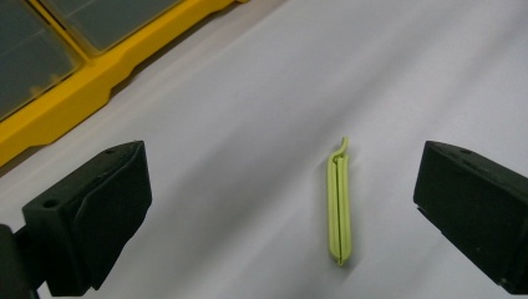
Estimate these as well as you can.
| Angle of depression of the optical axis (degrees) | 61 deg |
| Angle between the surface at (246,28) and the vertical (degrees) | 90 deg |
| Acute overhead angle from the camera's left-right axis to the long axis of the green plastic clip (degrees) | 84 deg |
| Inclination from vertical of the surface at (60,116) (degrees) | 1 deg |
